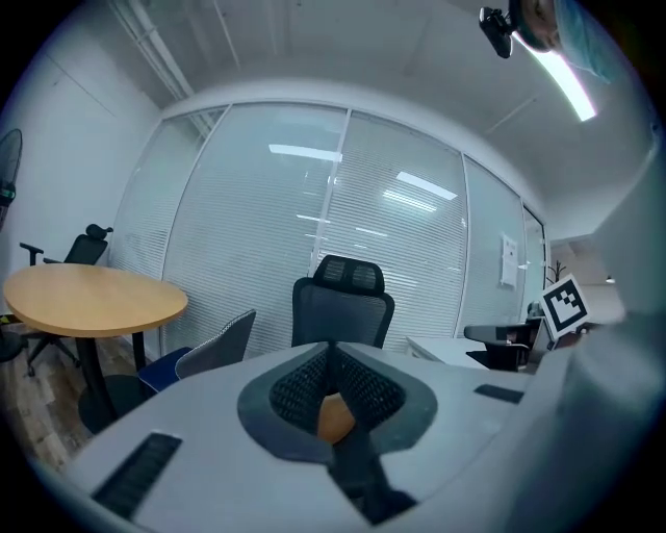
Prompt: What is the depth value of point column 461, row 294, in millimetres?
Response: Roughly 946 mm.

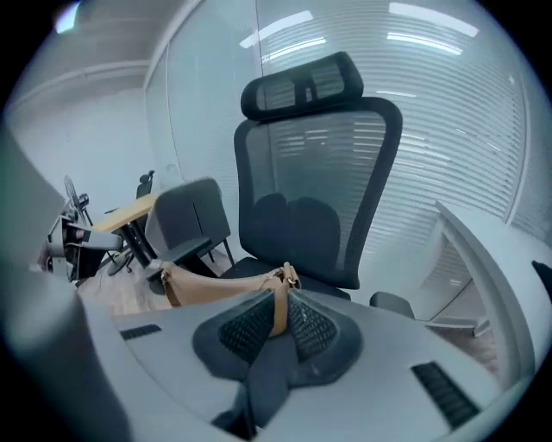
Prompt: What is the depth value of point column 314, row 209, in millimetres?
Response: Roughly 347 mm.

